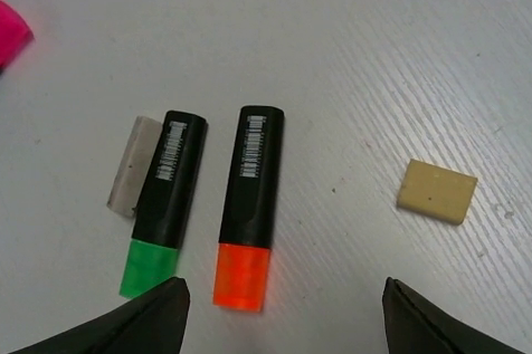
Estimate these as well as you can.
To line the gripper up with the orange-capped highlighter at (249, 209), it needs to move 0.021 m left.
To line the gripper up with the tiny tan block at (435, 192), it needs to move 0.067 m right.
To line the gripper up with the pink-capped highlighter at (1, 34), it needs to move 0.179 m left.
